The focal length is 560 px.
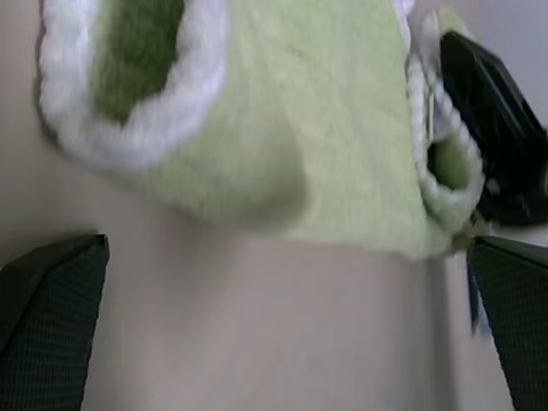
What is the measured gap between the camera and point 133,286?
0.338 ft

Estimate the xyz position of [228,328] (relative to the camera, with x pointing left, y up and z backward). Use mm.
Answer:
(11, -29, -132)

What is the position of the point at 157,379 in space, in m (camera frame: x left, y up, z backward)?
(0.023, -0.034, -0.107)

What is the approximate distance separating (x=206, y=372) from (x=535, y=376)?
66 mm

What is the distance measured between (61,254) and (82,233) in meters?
0.016

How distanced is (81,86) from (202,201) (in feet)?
0.116

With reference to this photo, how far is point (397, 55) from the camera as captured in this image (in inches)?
9.52

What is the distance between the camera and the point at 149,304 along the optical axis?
0.107 metres

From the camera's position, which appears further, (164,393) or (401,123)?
(401,123)

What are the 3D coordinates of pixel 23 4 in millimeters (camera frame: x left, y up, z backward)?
(39, 31, -84)

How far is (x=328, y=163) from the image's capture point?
0.162 meters

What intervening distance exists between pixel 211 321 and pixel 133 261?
0.030 metres

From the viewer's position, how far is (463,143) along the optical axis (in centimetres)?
26.6

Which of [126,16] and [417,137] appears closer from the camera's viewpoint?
[126,16]

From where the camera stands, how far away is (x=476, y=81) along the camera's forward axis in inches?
10.31

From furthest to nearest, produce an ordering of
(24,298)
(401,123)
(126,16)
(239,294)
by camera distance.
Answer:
(401,123), (239,294), (126,16), (24,298)

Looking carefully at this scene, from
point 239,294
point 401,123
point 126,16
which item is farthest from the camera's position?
point 401,123

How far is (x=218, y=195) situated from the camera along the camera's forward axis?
0.112 m

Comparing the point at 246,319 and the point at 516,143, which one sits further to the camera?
the point at 516,143

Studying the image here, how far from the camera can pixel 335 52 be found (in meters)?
0.173

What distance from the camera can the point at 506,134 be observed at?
0.264 metres

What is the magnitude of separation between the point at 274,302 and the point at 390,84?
0.379 ft

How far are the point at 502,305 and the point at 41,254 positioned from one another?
74 mm
